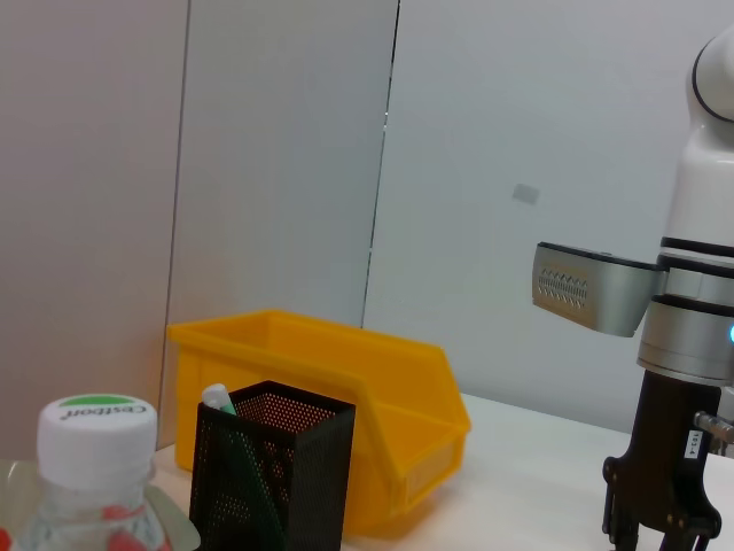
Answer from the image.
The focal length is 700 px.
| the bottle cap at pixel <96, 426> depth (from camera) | 0.190 m |
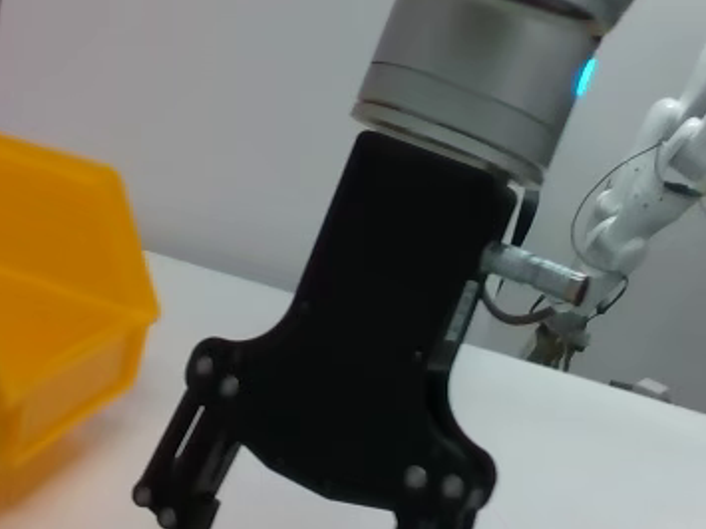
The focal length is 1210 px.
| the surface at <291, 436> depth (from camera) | 0.331 m |
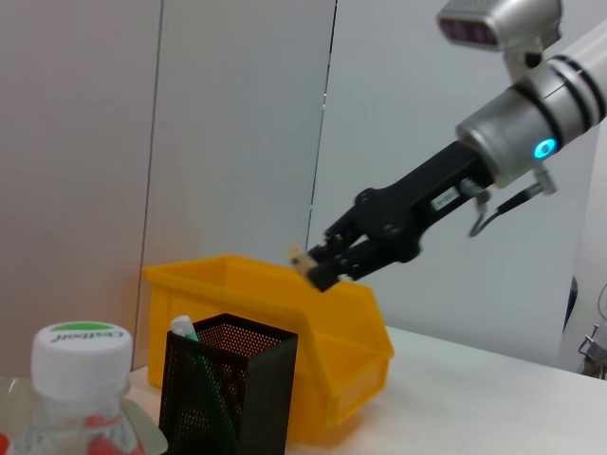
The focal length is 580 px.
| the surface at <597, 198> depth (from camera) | 2.363 m |
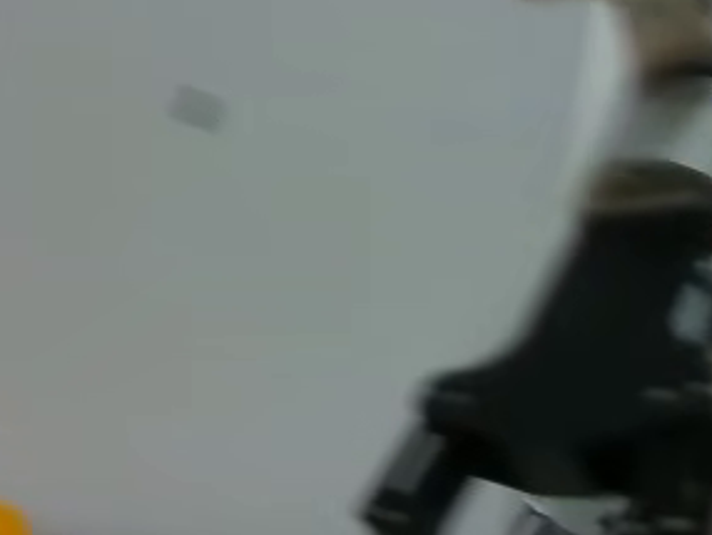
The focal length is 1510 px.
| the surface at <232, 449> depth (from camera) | 0.866 m |
